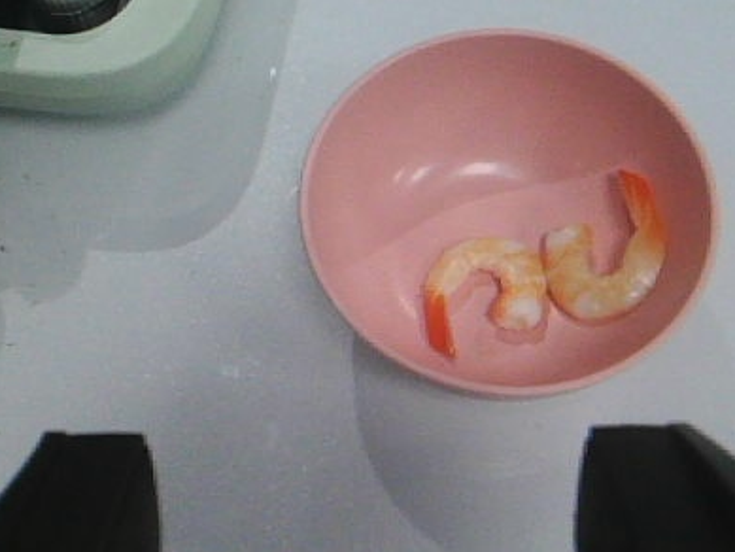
i need the depth for pixel <14, 171>
Answer in centimetres.
Answer: roughly 38.5 centimeters
What's the length of the vector from pixel <467, 51> to pixel <14, 171> in centimetres?
Answer: roughly 19.4 centimeters
What is the distance between the camera and pixel <539, 335> in centimetres?
Answer: roughly 33.8 centimeters
the depth at pixel <495, 483> in centimetres?
Answer: roughly 32.8 centimeters
